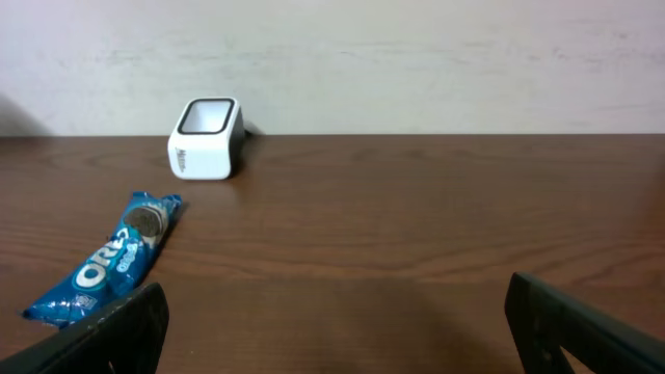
The forward offset of the barcoded blue packet @ (x=105, y=278) from the gripper's fingertips along the gripper's axis is 15.8 cm.
Seen from the wrist camera, the barcoded blue packet @ (x=105, y=278) is offset from the fingertips by 19.6 cm to the left.
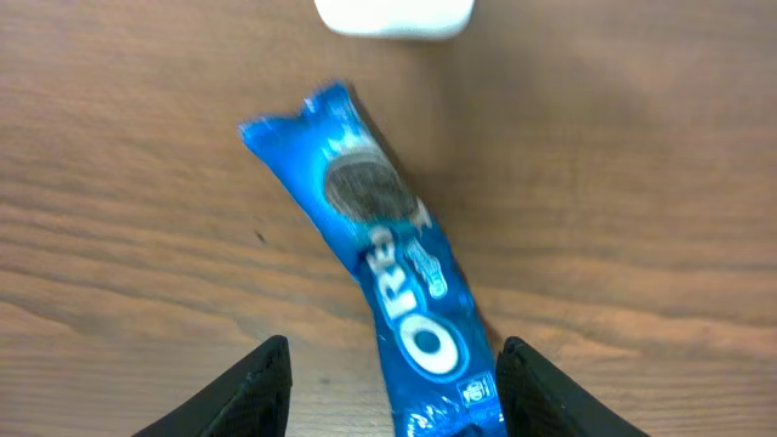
The forward offset of the barcoded blue packet @ (x=317, y=147) from the gripper's fingertips along the gripper's axis is 11.1 cm.
Seen from the wrist camera, the barcoded blue packet @ (x=317, y=147) is offset from the fingertips by 3.4 cm to the left.
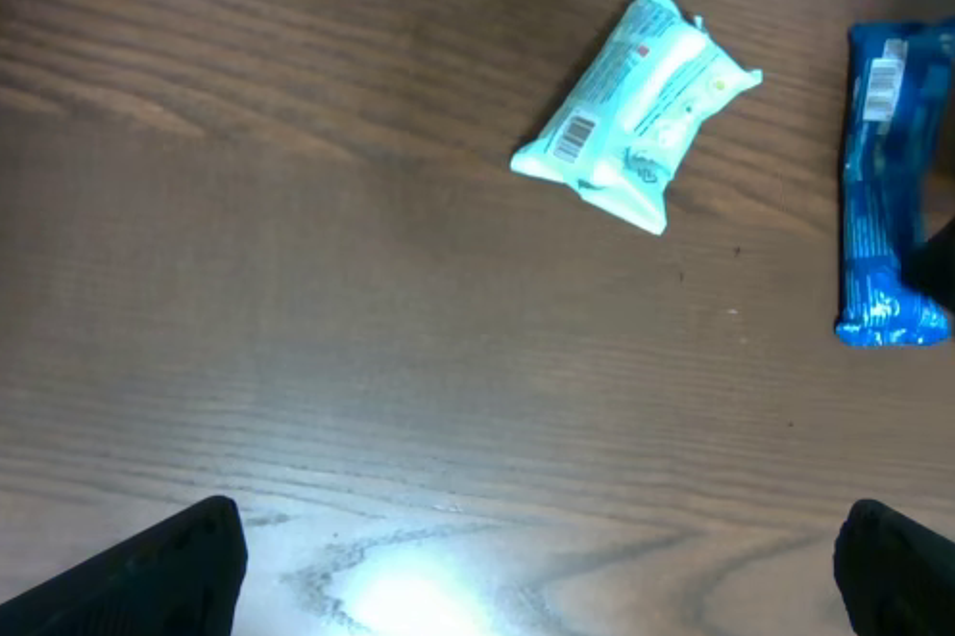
The forward offset of the blue packet @ (x=906, y=52) from the gripper's fingertips along the gripper's axis is 31.5 cm.
Seen from the wrist camera, the blue packet @ (x=906, y=52) is offset from the fingertips by 21.2 cm to the right.
